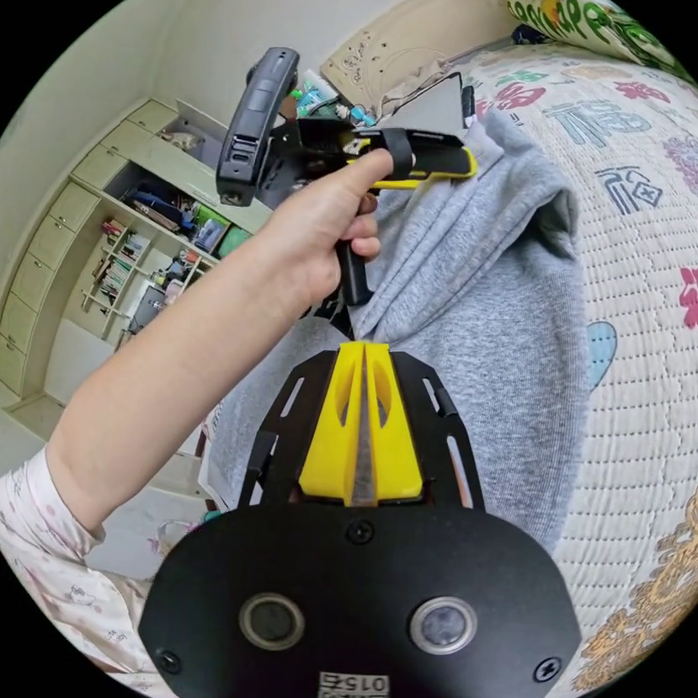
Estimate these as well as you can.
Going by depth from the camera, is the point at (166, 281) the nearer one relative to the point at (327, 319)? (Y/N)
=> N
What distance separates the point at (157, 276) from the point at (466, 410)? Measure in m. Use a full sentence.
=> Taking depth into account, the point at (157, 276) and the point at (466, 410) are 3.86m apart.
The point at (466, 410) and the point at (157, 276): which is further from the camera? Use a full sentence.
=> Checking the point at (466, 410) against the point at (157, 276), the farther from the camera turns out to be the point at (157, 276).
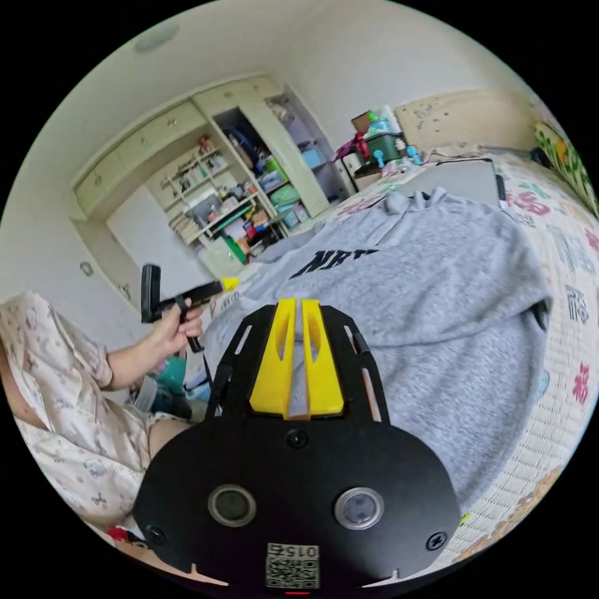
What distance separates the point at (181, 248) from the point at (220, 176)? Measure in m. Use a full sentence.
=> Taking depth into account, the point at (181, 248) and the point at (220, 176) are 1.62m apart.
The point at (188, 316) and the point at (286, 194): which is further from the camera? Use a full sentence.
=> Checking the point at (188, 316) against the point at (286, 194), the farther from the camera turns out to be the point at (286, 194).
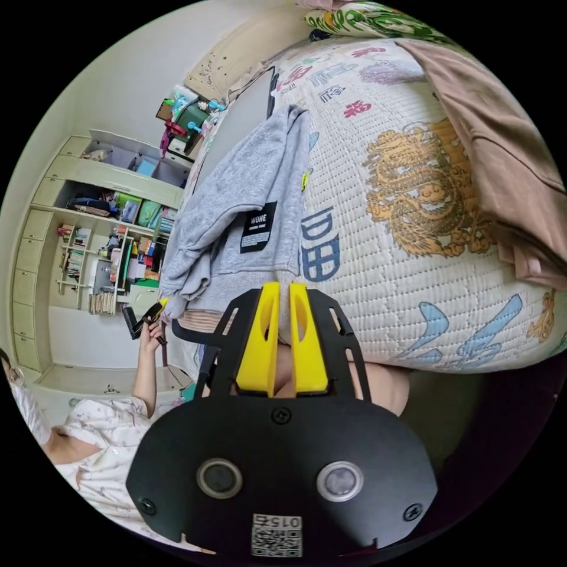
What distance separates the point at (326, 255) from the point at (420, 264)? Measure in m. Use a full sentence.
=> Taking depth into account, the point at (326, 255) and the point at (420, 264) are 0.13m apart.
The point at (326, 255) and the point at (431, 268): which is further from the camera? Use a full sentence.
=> Checking the point at (326, 255) against the point at (431, 268), the farther from the camera turns out to be the point at (326, 255).
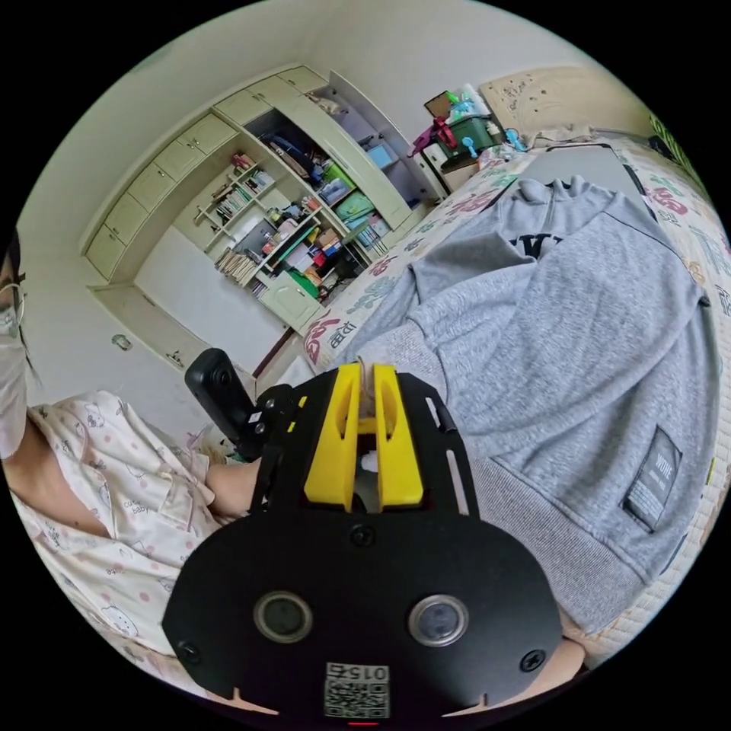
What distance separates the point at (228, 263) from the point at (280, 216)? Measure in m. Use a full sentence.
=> Taking depth into account, the point at (228, 263) and the point at (280, 216) are 1.08m apart.
